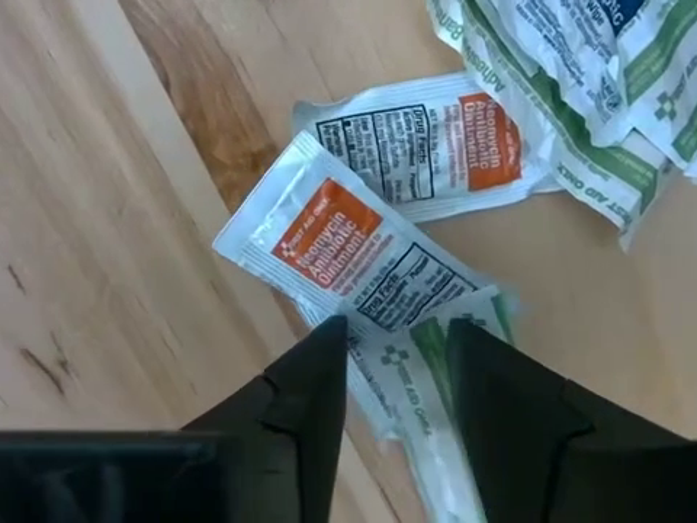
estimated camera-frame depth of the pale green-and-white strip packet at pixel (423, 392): 11 centimeters.
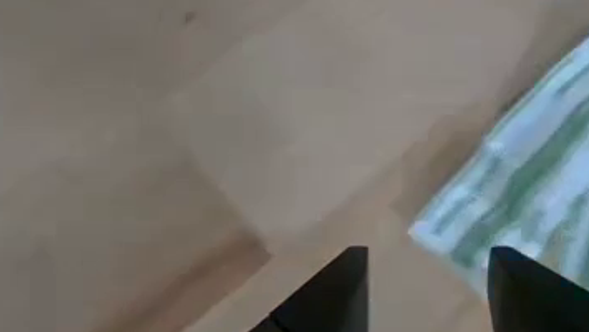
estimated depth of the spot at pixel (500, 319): 9 centimeters.
